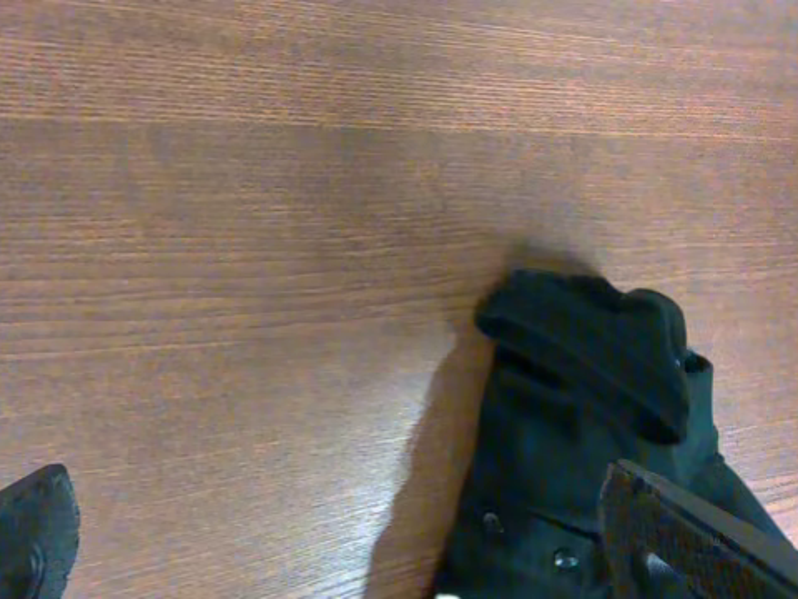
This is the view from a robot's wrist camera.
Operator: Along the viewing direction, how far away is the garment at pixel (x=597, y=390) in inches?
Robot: approx. 10.6 in
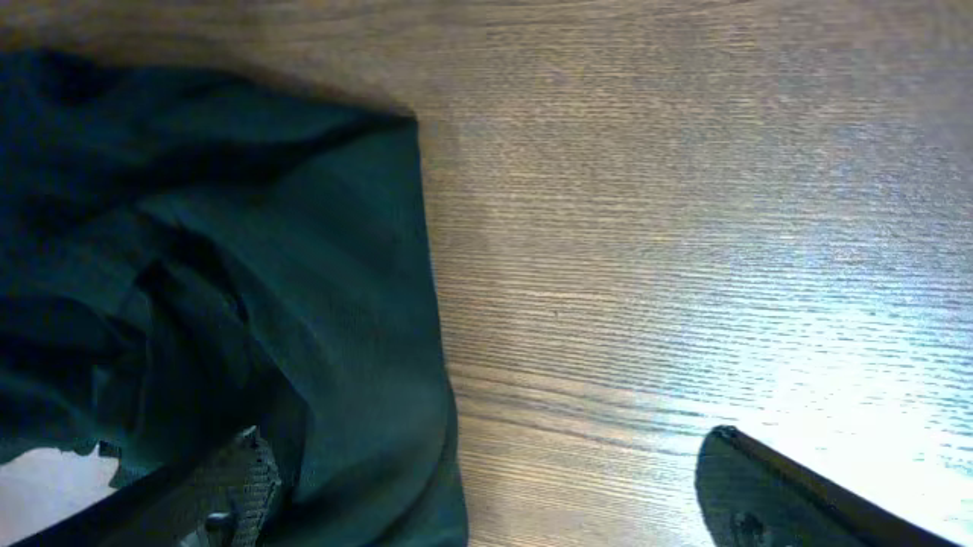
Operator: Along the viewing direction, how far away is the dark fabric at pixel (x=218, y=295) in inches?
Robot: approx. 8.4 in
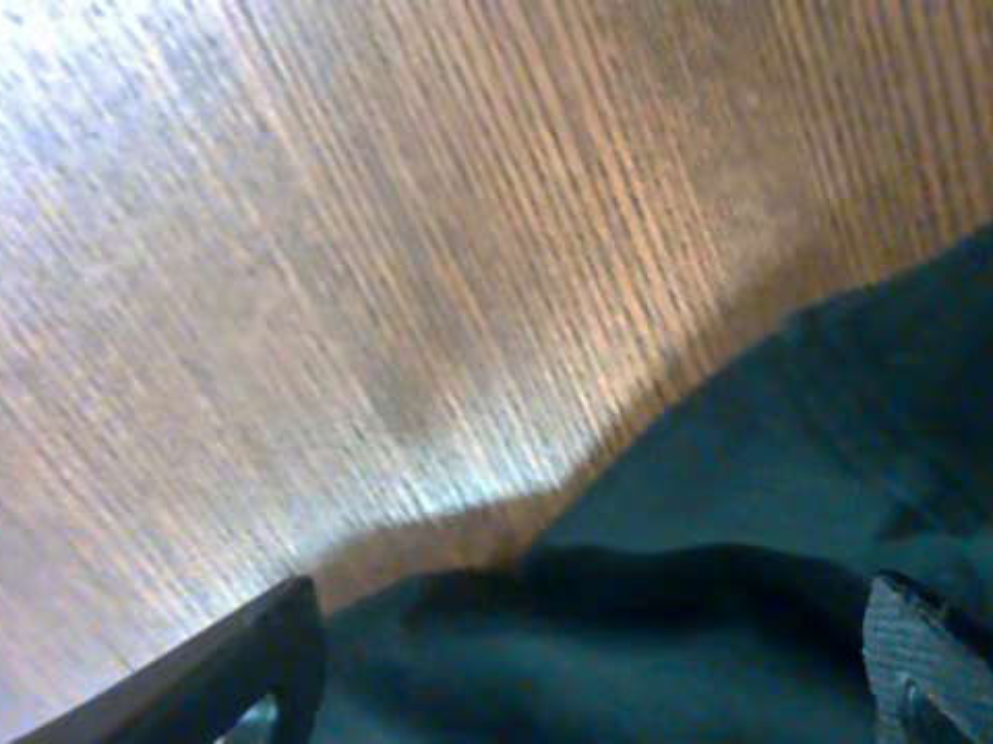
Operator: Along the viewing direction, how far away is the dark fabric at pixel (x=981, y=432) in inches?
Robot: approx. 4.2 in
